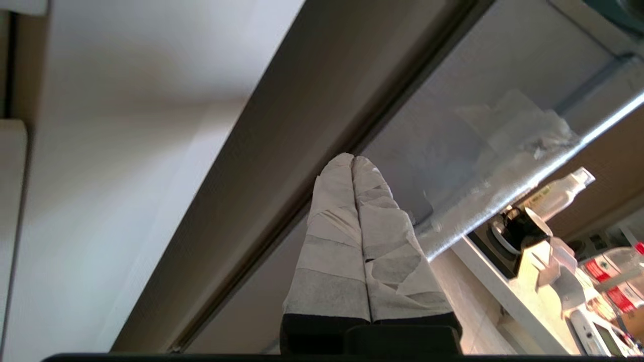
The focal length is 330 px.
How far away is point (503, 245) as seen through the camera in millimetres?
803
